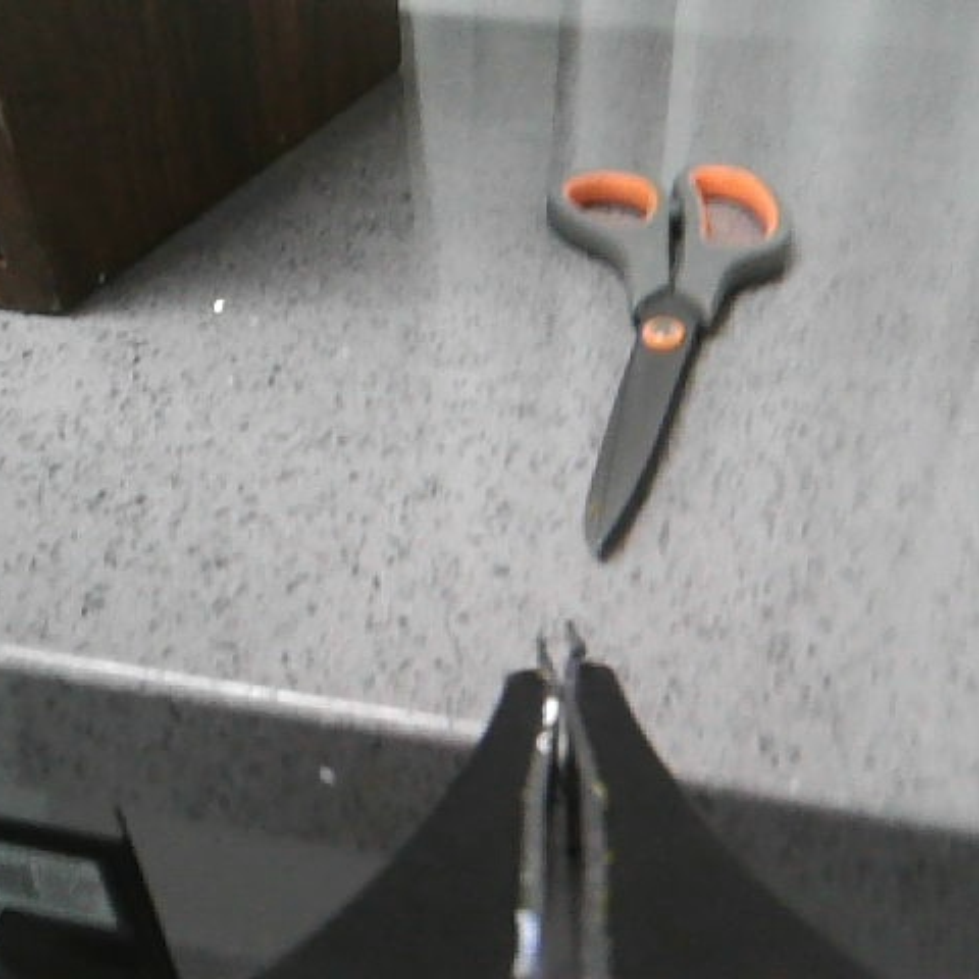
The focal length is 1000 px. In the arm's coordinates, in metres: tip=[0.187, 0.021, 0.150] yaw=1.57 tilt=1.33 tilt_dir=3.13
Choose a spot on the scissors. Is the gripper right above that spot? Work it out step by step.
Scissors: pixel (610, 213)
Where the gripper would land: (567, 947)
Gap right in the picture ≈ 0.020 m
Gap up in the picture ≈ 0.259 m
Picture right, in the arm's axes = (cos(yaw), sin(yaw)) = (cos(1.57), sin(1.57)) = (0.001, 1.000)
Picture up, in the arm's axes = (-sin(yaw), cos(yaw)) = (-1.000, 0.001)
Move = gap right × picture right + gap up × picture up = 0.020 × (0.001, 1.000) + 0.259 × (-1.000, 0.001) = (-0.259, 0.020) m
New position = tip + move = (0.187, 0.021) + (-0.259, 0.020) = (-0.072, 0.041) m
Distance to move = √((-0.259)² + 0.020²) = 0.260 m
Lined up (within 0.02 m)? 0.260 ≥ 0.02, so no
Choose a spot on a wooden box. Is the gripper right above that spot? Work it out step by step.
Wooden box: pixel (76, 127)
Where the gripper would land: (567, 947)
Gap right in the picture ≈ -0.127 m
Gap up in the picture ≈ 0.194 m
Picture right, in the arm's axes = (cos(yaw), sin(yaw)) = (cos(1.57), sin(1.57)) = (0.001, 1.000)
Picture up, in the arm's axes = (-sin(yaw), cos(yaw)) = (-1.000, 0.001)
Move = gap right × picture right + gap up × picture up = -0.127 × (0.001, 1.000) + 0.194 × (-1.000, 0.001) = (-0.194, -0.127) m
New position = tip + move = (0.187, 0.021) + (-0.194, -0.127) = (-0.007, -0.106) m
Distance to move = √((-0.194)² + (-0.127)²) = 0.232 m
Lined up (within 0.02 m)? 0.232 ≥ 0.02, so no
